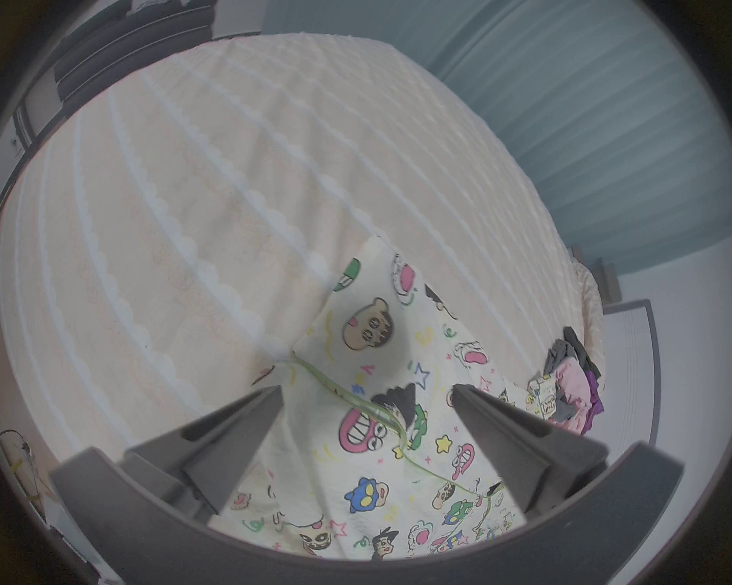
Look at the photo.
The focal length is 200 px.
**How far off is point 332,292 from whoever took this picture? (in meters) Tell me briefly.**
From the viewpoint of this photo, point 332,292 is 0.17m away.

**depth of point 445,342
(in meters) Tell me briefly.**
The depth of point 445,342 is 0.22m.

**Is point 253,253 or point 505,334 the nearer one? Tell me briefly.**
Depth-wise, of point 253,253 and point 505,334, the nearer is point 253,253.

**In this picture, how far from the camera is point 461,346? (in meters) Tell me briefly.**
The depth of point 461,346 is 0.23m.

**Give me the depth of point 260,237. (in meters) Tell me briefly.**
The distance between the lens and point 260,237 is 0.16m.

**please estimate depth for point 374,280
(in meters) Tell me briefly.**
Point 374,280 is at a depth of 0.19m.

